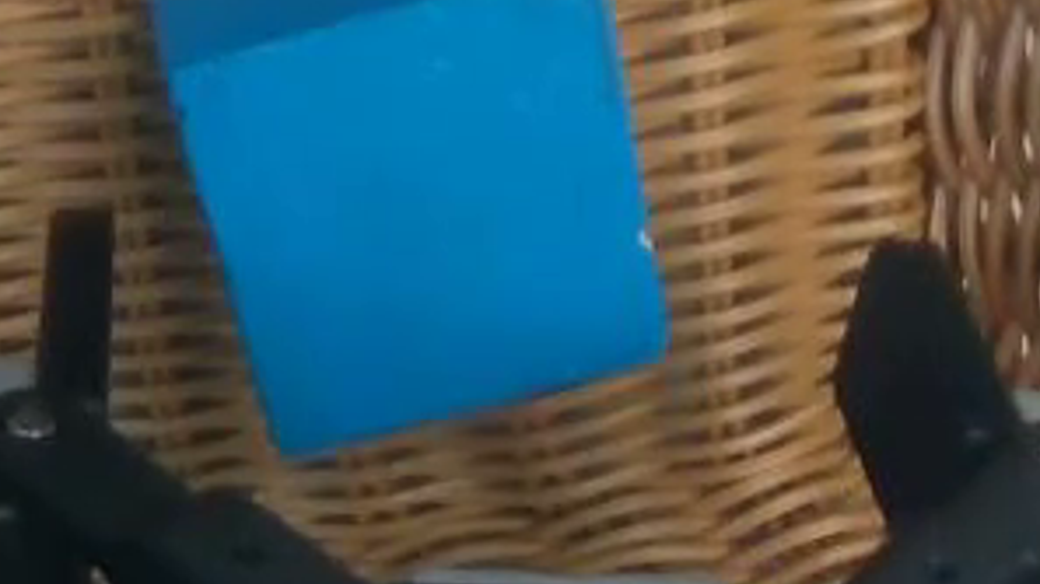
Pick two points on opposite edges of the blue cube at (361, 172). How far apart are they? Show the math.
Actual span ≈ 4.9 cm
Endpoints: (209, 215), (624, 100)
Span in the image = √((624 − 209)² + (215 − 100)²) = 431 px
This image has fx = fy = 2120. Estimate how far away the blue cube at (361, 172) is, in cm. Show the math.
Distance from the camera = focal length × actual span ÷ span in the image = 2120 × 4.9 ÷ 431 = 24.1 cm
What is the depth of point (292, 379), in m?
0.26
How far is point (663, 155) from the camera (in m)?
0.30
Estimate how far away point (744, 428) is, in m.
0.32
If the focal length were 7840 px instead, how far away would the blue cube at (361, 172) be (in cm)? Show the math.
Distance from the camera = focal length × actual span ÷ span in the image = 7840 × 4.9 ÷ 431 = 89.1 cm
